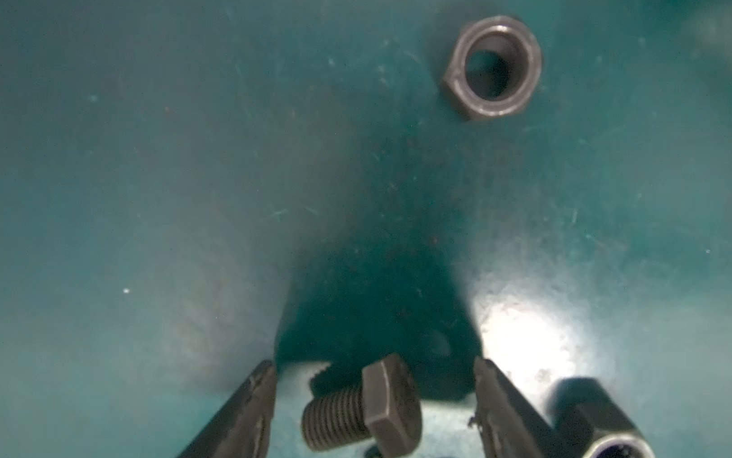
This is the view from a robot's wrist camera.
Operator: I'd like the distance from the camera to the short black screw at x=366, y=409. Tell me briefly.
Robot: Its depth is about 0.081 m.
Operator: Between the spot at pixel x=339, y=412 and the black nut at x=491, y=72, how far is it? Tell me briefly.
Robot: Somewhere around 0.098 m.
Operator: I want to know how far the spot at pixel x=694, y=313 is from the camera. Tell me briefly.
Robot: I'd estimate 0.087 m.
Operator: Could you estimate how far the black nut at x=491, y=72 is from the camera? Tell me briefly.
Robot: 0.077 m, roughly.
